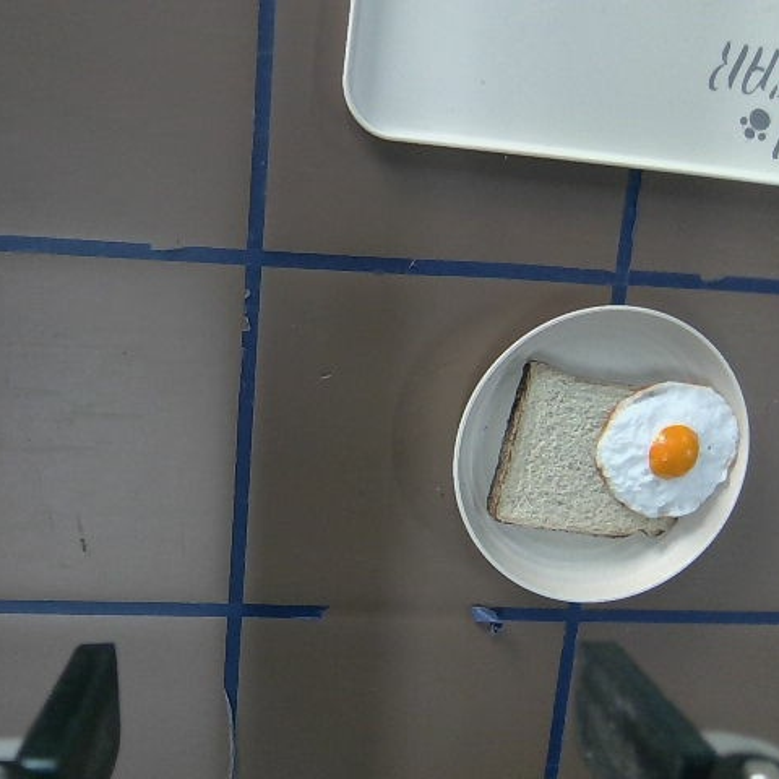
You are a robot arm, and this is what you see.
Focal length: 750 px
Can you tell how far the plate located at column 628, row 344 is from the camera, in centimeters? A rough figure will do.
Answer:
Somewhere near 49 cm.
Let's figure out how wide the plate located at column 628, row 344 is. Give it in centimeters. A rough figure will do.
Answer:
It's about 20 cm across.
